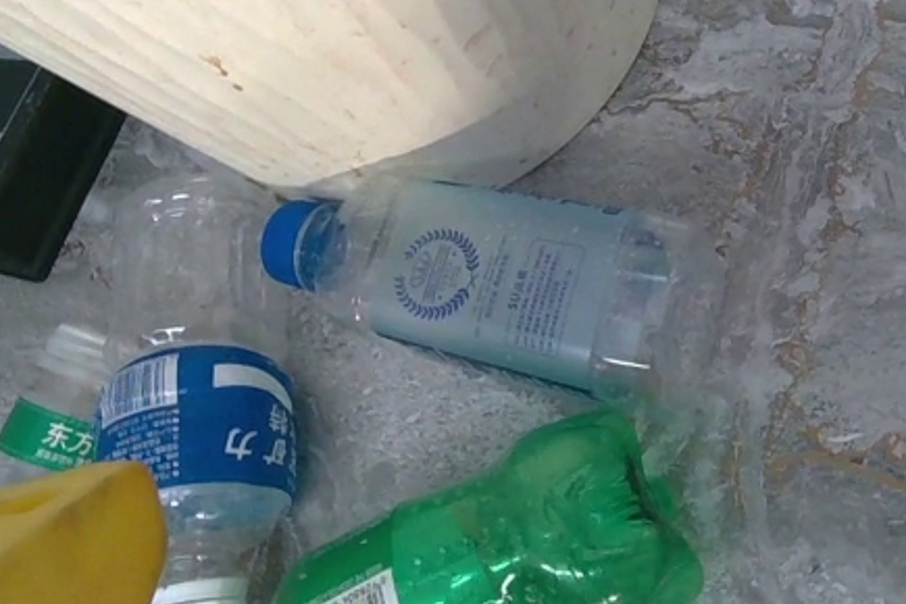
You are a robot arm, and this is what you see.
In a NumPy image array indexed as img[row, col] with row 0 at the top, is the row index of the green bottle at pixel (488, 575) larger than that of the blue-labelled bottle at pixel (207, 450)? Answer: yes
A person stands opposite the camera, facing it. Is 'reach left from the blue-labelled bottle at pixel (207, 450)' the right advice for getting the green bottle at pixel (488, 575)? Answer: yes
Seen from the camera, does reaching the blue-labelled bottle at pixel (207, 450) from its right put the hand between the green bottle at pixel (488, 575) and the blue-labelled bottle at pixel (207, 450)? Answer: yes
